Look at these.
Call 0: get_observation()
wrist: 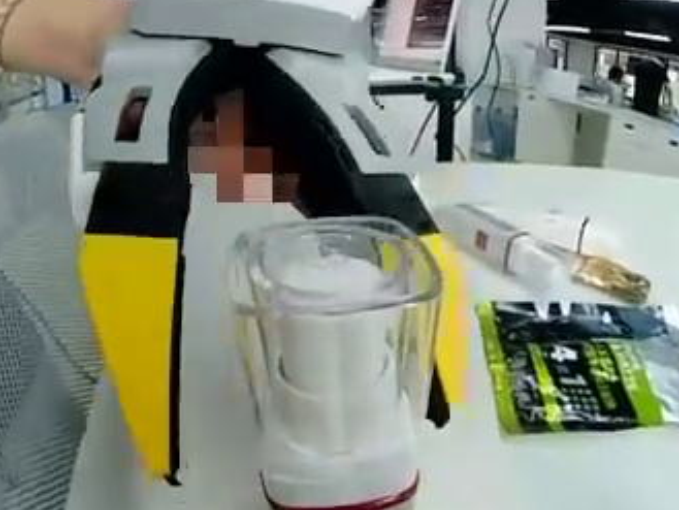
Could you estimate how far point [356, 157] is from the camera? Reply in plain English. Its depth is about 12.6 centimeters.
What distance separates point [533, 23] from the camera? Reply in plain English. Roughly 382.5 centimeters.
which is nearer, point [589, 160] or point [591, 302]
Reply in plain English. Point [591, 302] is nearer.
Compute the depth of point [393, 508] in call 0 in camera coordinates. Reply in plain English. The camera is 6.5 centimeters from point [393, 508] in call 0.
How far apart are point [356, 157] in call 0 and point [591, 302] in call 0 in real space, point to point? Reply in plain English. It's about 24.3 centimeters.
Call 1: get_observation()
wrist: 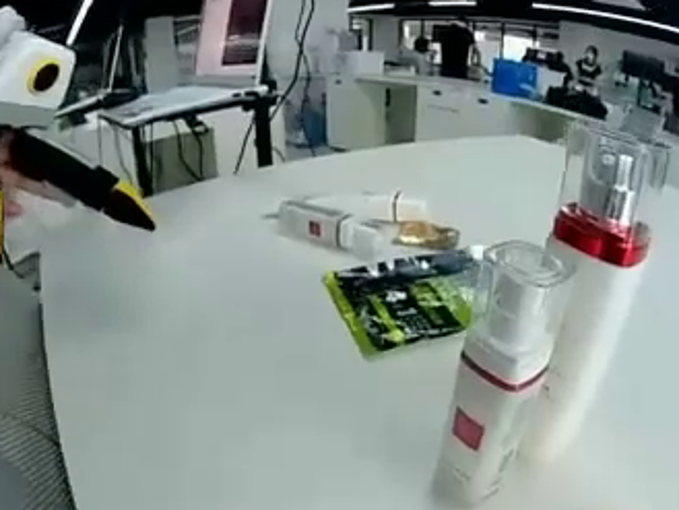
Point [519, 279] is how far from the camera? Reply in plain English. Its depth is about 12.9 centimeters.
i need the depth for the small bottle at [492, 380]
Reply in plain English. Around 14.1 centimeters.
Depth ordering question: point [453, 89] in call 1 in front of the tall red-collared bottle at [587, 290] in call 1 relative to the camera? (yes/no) no
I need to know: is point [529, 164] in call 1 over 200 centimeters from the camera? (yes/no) no
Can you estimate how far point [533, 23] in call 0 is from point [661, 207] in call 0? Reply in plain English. Just about 436.5 centimeters.
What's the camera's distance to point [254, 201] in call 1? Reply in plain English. Roughly 58.1 centimeters from the viewpoint.
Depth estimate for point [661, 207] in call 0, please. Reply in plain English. Depth: 53.0 centimeters.
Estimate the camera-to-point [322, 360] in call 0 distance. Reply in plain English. Roughly 5.3 centimeters.
